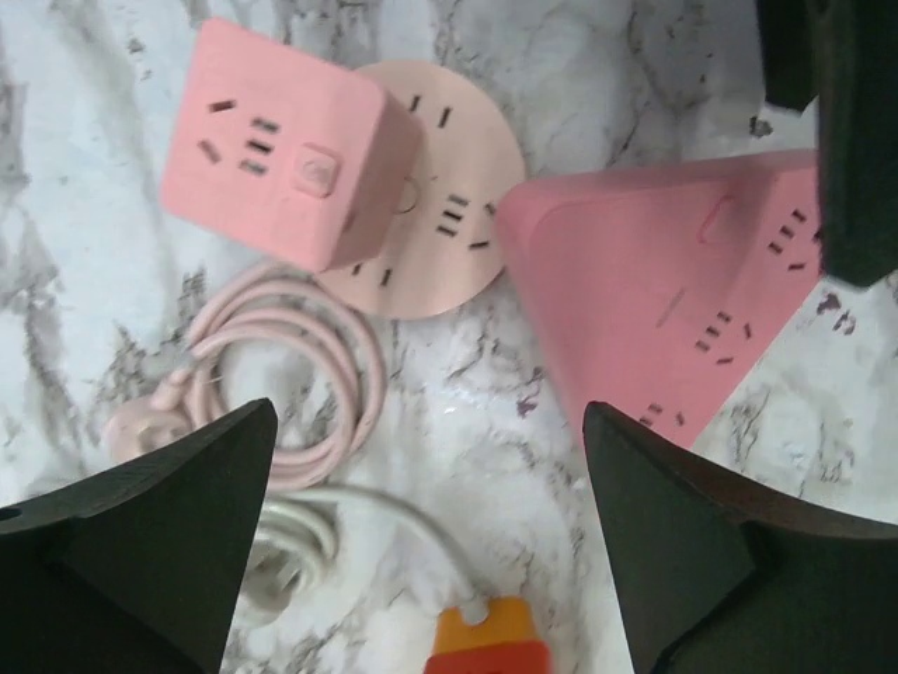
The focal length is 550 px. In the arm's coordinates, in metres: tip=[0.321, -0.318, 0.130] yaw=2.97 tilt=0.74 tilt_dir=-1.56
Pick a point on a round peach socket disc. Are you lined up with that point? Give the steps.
Round peach socket disc: at (441, 256)
Where the gripper would land if lowered straight down: (477, 349)
Error right in the picture ≈ -0.011 m
Error up in the picture ≈ 0.042 m
Picture right, in the arm's axes = (cos(yaw), sin(yaw)) = (cos(2.97), sin(2.97)) = (-0.985, 0.171)
Picture up, in the arm's axes = (-sin(yaw), cos(yaw)) = (-0.171, -0.985)
Move = error right · picture right + error up · picture up = -0.011 · (-0.985, 0.171) + 0.042 · (-0.171, -0.985) = (0.004, -0.043) m
New position = tip + move = (0.321, -0.318) + (0.004, -0.043) = (0.325, -0.361) m
Distance to move = √(0.004² + (-0.043)²) = 0.043 m
Lined up (within 0.02 m)? 0.043 ≥ 0.02, so no
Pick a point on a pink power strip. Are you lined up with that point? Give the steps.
Pink power strip: at (660, 277)
Where the gripper would land if lowered straight down: (477, 349)
Error right in the picture ≈ 0.068 m
Error up in the picture ≈ 0.034 m
Picture right, in the arm's axes = (cos(yaw), sin(yaw)) = (cos(2.97), sin(2.97)) = (-0.985, 0.171)
Picture up, in the arm's axes = (-sin(yaw), cos(yaw)) = (-0.171, -0.985)
Move = error right · picture right + error up · picture up = 0.068 · (-0.985, 0.171) + 0.034 · (-0.171, -0.985) = (-0.073, -0.022) m
New position = tip + move = (0.321, -0.318) + (-0.073, -0.022) = (0.248, -0.340) m
Distance to move = √((-0.073)² + (-0.022)²) = 0.076 m
Lined up (within 0.02 m)? 0.076 ≥ 0.02, so no
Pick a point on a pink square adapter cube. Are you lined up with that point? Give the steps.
Pink square adapter cube: at (295, 150)
Where the gripper would land if lowered straight down: (477, 349)
Error right in the picture ≈ -0.044 m
Error up in the picture ≈ 0.073 m
Picture right, in the arm's axes = (cos(yaw), sin(yaw)) = (cos(2.97), sin(2.97)) = (-0.985, 0.171)
Picture up, in the arm's axes = (-sin(yaw), cos(yaw)) = (-0.171, -0.985)
Move = error right · picture right + error up · picture up = -0.044 · (-0.985, 0.171) + 0.073 · (-0.171, -0.985) = (0.031, -0.079) m
New position = tip + move = (0.321, -0.318) + (0.031, -0.079) = (0.352, -0.397) m
Distance to move = √(0.031² + (-0.079)²) = 0.085 m
Lined up (within 0.02 m)? 0.085 ≥ 0.02, so no
